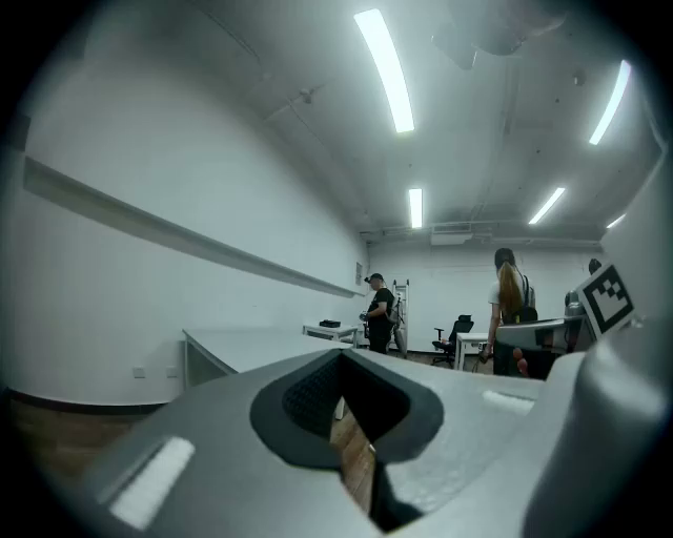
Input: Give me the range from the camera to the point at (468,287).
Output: Approximately 123.7 in
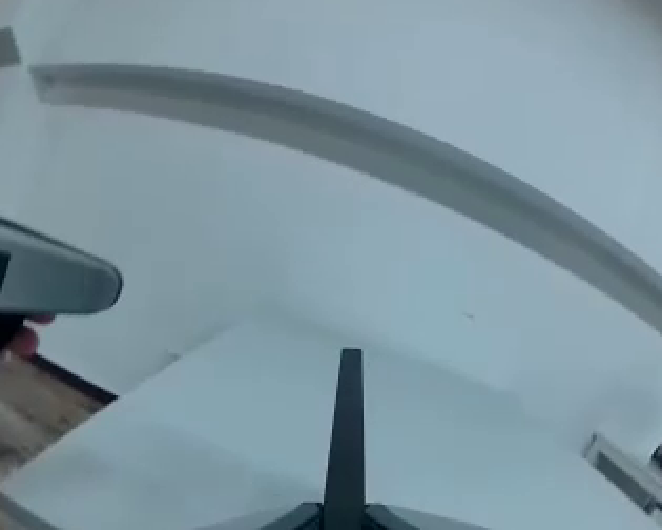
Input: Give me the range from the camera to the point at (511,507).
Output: Approximately 11.7 in
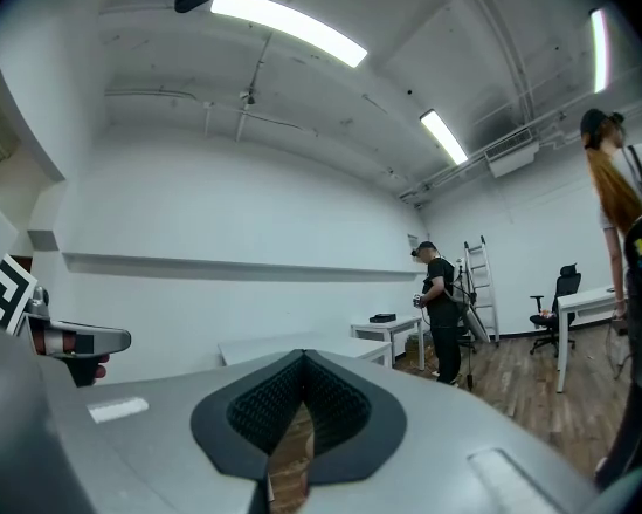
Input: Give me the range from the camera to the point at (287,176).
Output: Approximately 80.7 in
